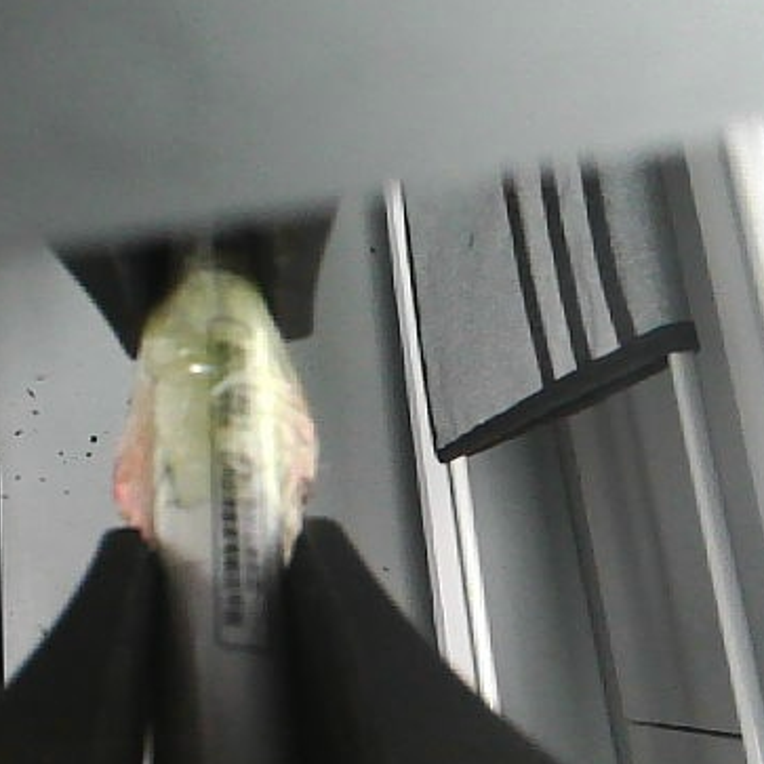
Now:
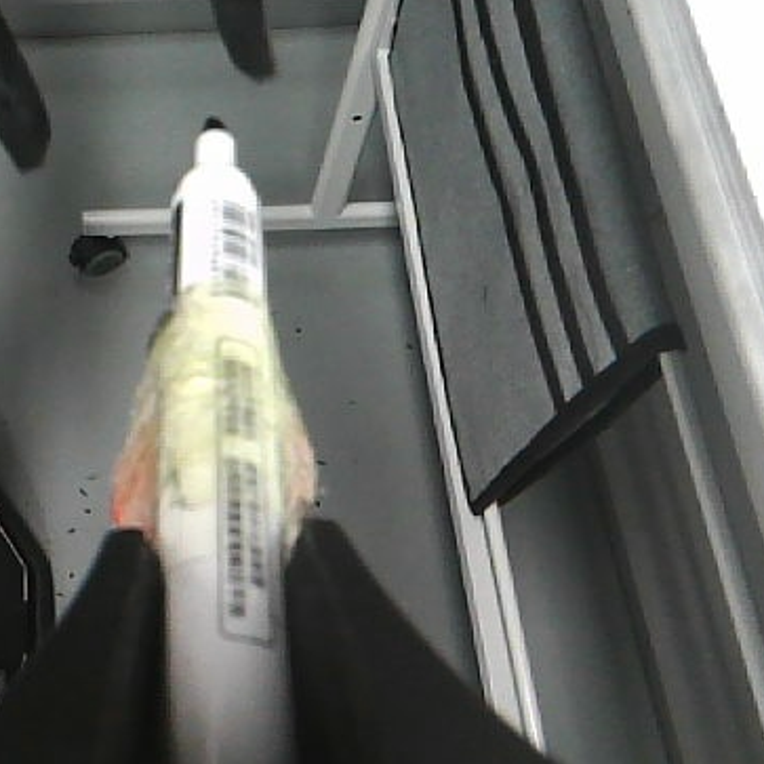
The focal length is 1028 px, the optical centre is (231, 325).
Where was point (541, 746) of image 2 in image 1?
[494, 695]
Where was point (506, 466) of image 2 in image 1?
[480, 424]
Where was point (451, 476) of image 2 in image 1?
[418, 419]
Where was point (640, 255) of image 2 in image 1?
[659, 242]
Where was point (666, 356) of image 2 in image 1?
[676, 355]
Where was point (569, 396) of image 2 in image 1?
[559, 373]
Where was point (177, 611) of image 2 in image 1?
moved
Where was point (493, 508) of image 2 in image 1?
[461, 459]
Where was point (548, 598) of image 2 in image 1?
[495, 514]
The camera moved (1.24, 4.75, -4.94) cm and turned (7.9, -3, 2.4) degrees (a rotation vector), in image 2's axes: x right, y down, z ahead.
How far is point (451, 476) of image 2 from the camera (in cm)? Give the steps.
Same point in image 1: (418, 419)
Lens distortion: small
Corrected for the turn = (418, 419) rotated by (-7.9, 3, -2.4) degrees = (486, 557)
Shift in y = 557 - 476 = 81 px
Pixels from centre = 557 - 325 = 232 px
Depth = (focal length · move down - pixels from centre · move ahead) / shift = (1028 · 4.75 - 232 · (-4.94)) / 81 = (4883 - (-1146.08)) / 81 = 6029.08 / 81 = 74.4 cm
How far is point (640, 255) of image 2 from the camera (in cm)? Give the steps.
Same point in image 1: (659, 242)
Lens distortion: small
Corrected for the turn = (659, 242) rotated by (-7.9, 3, -2.4) degrees = (721, 364)
Shift in y = 364 - 255 = 109 px
Pixels from centre = 364 - 325 = 39 px
Depth = (focal length · move down - pixels from centre · move ahead) / shift = (1028 · 4.75 - 39 · (-4.94)) / 109 = (4883 - (-192.66)) / 109 = 5075.66 / 109 = 46.6 cm
